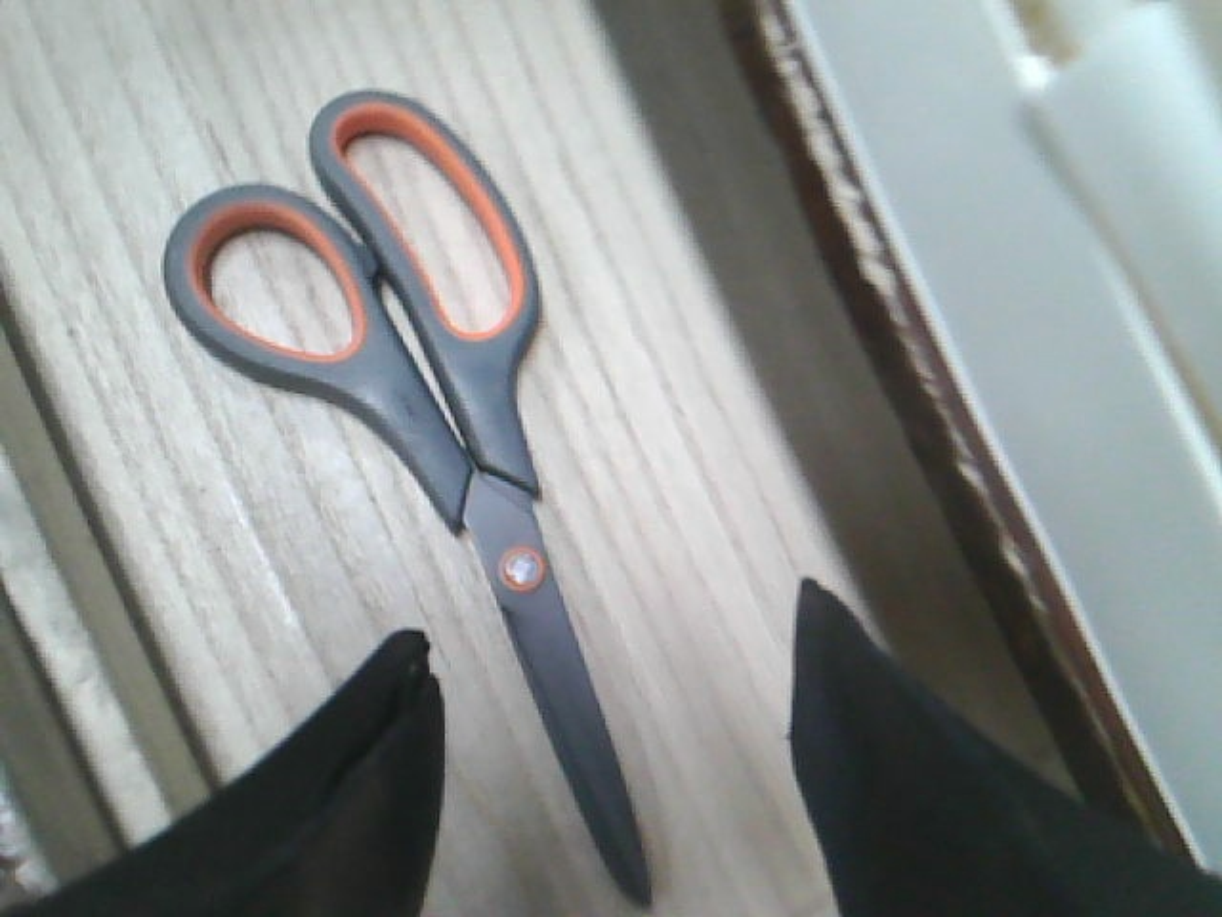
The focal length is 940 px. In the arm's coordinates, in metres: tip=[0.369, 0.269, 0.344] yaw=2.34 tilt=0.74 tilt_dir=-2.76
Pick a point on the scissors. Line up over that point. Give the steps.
Scissors: pixel (482, 486)
Where the gripper would land: (490, 717)
Offset right in the picture ~ -0.005 m
Offset up in the picture ~ 0.045 m
Picture right, in the arm's axes = (cos(yaw), sin(yaw)) = (cos(2.34), sin(2.34)) = (-0.696, 0.718)
Picture up, in the arm's axes = (-sin(yaw), cos(yaw)) = (-0.718, -0.696)
Move = offset right * picture right + offset up * picture up = -0.005 * (-0.696, 0.718) + 0.045 * (-0.718, -0.696) = (-0.029, -0.035) m
Target = tip + move = (0.369, 0.269) + (-0.029, -0.035) = (0.340, 0.234) m
Distance to move = sqrt((-0.029)**2 + (-0.035)**2) = 0.045 m
Lined up to begin with (within 0.02 m)? 0.045 >= 0.02, so no
